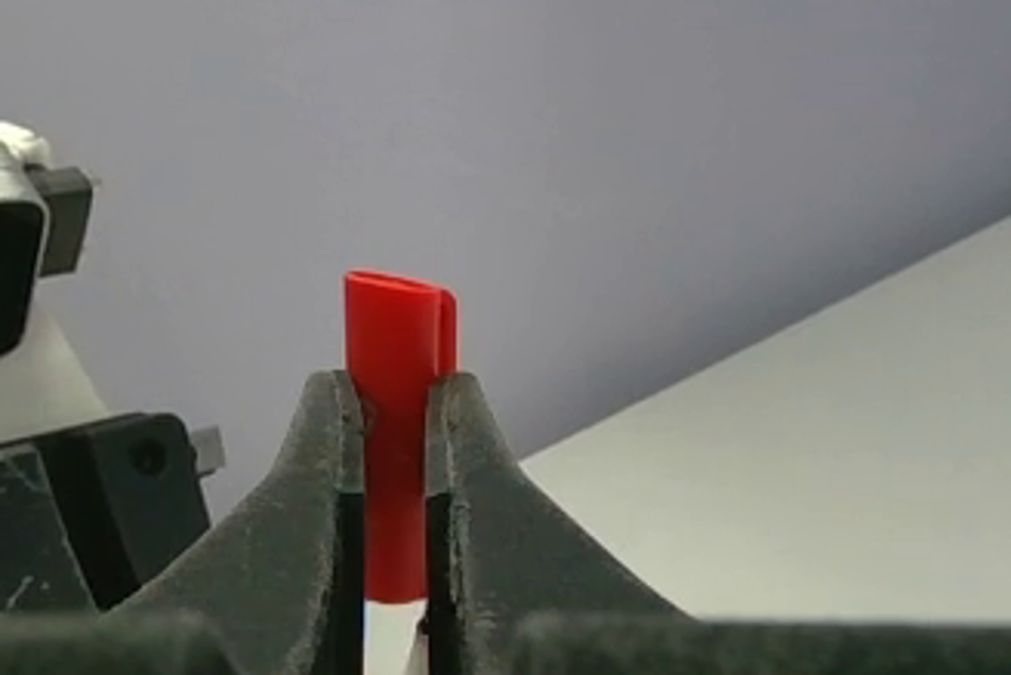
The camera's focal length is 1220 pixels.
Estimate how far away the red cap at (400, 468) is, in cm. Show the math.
Real size ≈ 3.5 cm
Edges: (400, 278), (400, 599)
Size in the image = 599 − 278 = 321 px
Distance from the camera = focal length × real size ÷ size in the image = 1220 × 3.5 ÷ 321 = 13.3 cm
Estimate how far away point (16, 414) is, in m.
0.24
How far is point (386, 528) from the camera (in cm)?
12.8
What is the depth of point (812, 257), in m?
0.84
